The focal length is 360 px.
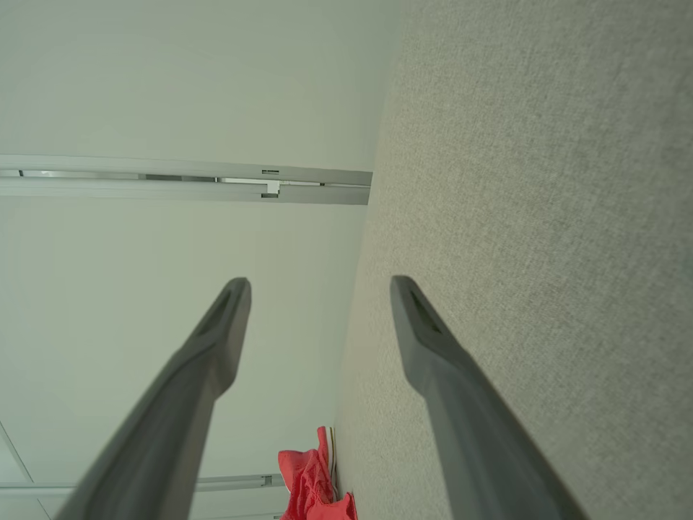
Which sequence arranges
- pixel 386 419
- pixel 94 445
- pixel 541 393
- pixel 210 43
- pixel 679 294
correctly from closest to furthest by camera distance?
pixel 679 294 → pixel 541 393 → pixel 386 419 → pixel 210 43 → pixel 94 445

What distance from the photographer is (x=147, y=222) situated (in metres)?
0.62

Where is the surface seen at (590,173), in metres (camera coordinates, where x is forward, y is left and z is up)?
(0.136, -0.088, 0.031)

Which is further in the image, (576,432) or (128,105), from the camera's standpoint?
(128,105)

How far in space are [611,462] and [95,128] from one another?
2.377 ft

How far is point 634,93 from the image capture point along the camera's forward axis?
0.12 metres

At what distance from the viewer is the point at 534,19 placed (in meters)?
0.16

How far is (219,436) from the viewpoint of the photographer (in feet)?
2.90

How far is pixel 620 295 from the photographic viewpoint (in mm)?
127

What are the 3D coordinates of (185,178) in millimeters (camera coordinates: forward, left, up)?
(613, 290, 148)

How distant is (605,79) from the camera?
13.0 cm

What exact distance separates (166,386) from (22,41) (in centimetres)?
71.2

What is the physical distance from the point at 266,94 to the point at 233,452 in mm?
870

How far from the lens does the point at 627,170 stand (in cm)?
12.4

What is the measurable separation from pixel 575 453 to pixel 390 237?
0.20 metres

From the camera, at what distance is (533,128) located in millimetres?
160

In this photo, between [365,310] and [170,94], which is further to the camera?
[170,94]

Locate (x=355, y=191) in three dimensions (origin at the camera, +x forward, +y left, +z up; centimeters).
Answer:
(69.8, -1.7, 13.4)

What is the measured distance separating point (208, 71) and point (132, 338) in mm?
539

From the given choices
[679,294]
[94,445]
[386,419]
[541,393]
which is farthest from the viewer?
[94,445]

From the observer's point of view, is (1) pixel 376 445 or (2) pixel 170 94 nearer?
(1) pixel 376 445

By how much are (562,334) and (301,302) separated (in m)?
0.66

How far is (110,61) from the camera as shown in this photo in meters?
0.52
